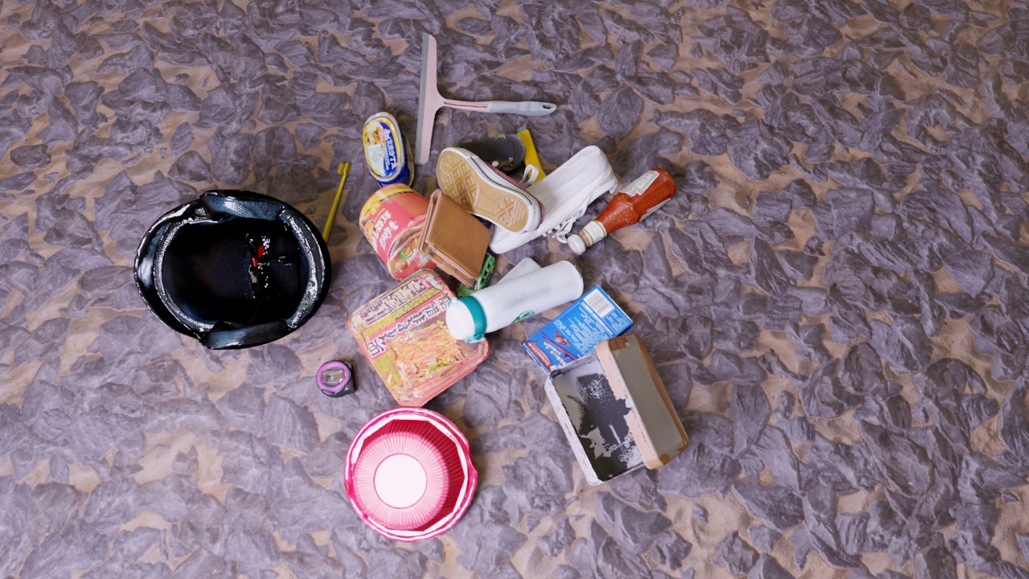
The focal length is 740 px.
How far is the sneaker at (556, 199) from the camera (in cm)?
123.0
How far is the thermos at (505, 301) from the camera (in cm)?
112.0
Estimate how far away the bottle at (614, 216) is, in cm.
122.7
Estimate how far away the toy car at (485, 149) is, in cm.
128.8
